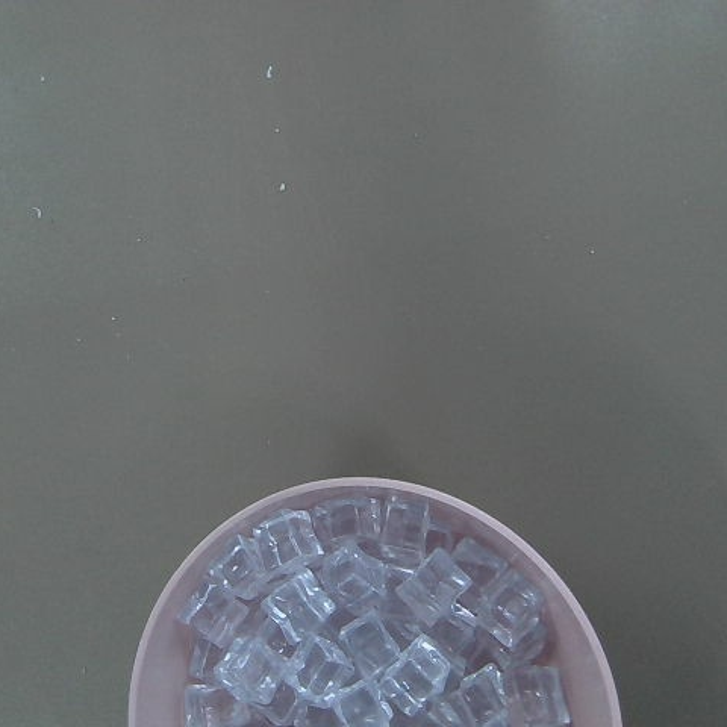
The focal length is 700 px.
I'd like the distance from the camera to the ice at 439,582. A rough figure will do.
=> It's roughly 32 cm from the lens.
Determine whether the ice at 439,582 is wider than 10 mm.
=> Yes.
